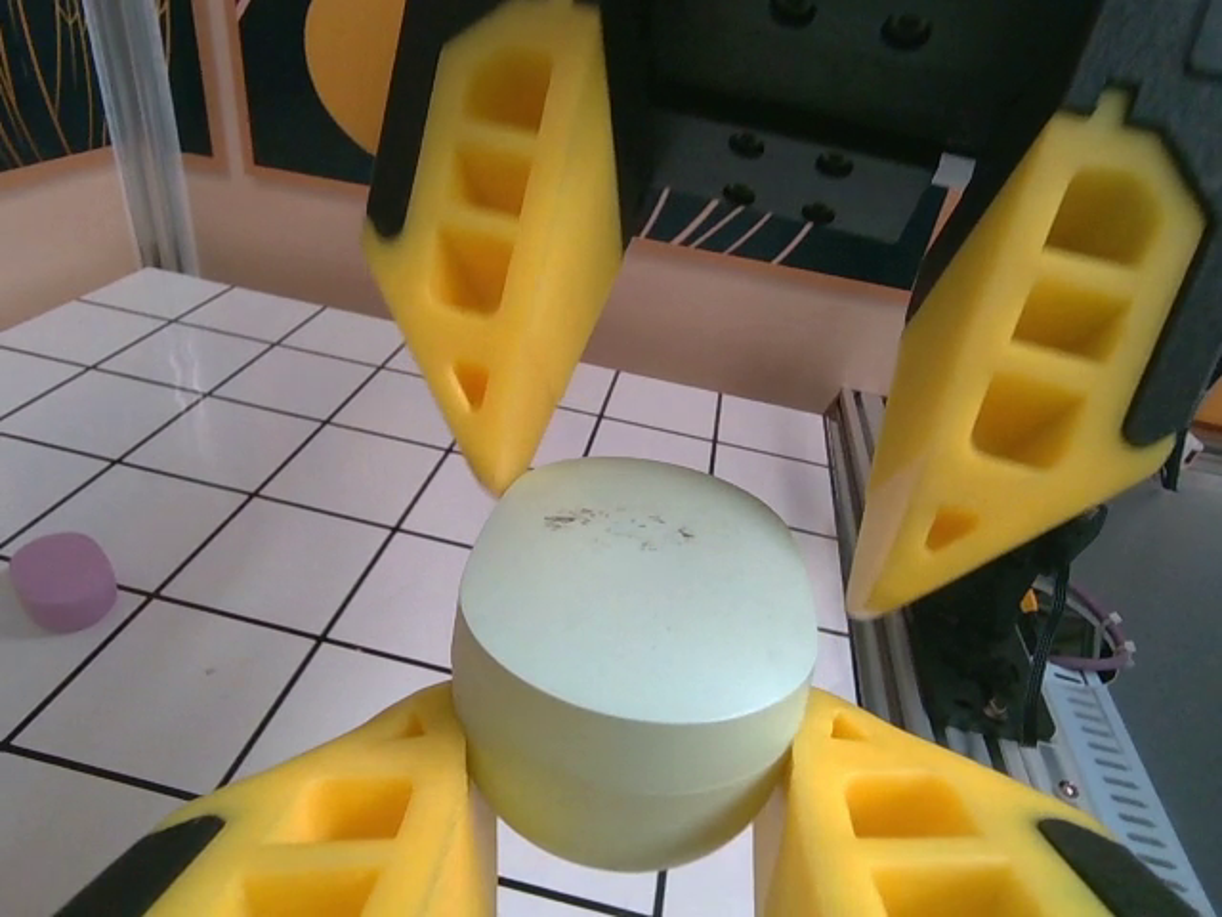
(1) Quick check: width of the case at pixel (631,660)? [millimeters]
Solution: About 35 millimeters, judging by the image.
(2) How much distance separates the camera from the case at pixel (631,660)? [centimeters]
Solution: Roughly 7.2 centimeters from the viewpoint.
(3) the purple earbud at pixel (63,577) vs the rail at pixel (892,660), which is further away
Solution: The rail is deeper.
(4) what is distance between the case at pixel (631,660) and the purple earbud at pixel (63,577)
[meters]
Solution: Just about 0.429 meters.
